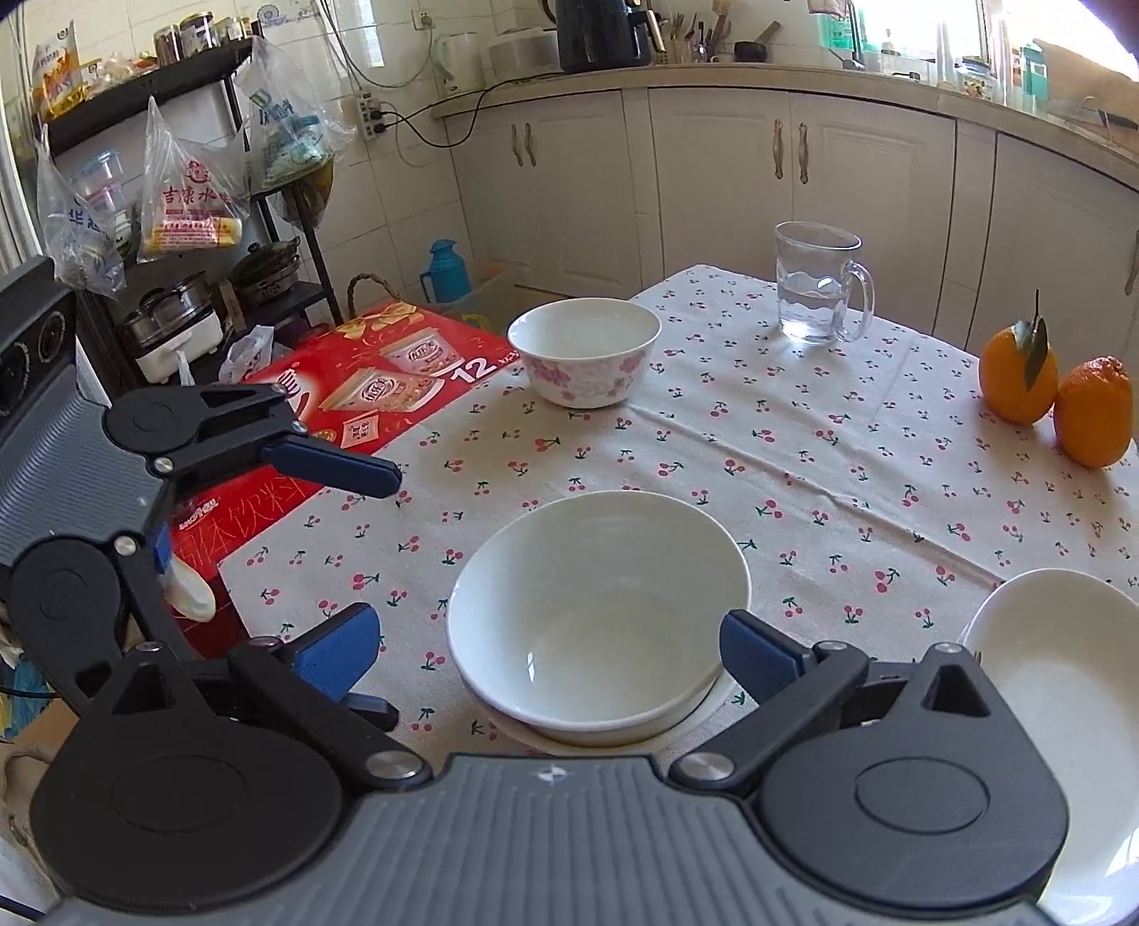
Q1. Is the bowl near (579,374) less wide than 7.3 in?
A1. Yes.

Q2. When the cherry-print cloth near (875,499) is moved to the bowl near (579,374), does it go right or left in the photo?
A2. left

